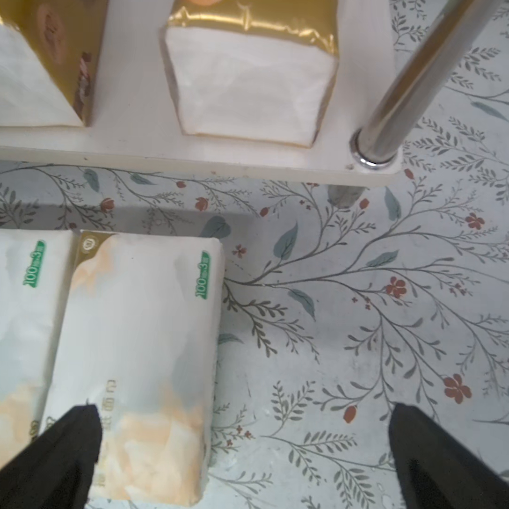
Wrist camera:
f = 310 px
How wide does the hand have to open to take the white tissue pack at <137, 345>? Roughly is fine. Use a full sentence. Measured across, the white tissue pack at <137, 345> comes to 9 centimeters.
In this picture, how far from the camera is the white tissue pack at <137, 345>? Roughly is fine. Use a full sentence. The distance from the camera to the white tissue pack at <137, 345> is 17 centimeters.
